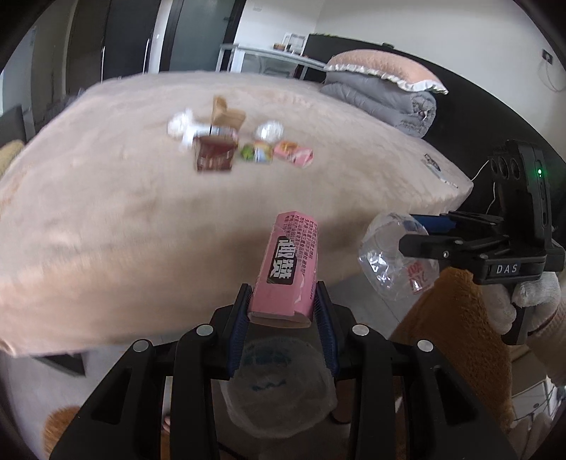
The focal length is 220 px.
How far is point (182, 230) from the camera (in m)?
0.195
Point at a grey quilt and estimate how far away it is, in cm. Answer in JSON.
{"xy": [411, 112], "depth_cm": 91.7}
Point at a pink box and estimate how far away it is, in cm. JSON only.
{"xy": [283, 293], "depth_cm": 9.8}
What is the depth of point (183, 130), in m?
0.313
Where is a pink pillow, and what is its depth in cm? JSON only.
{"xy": [413, 77], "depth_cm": 71.8}
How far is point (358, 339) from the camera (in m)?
0.071
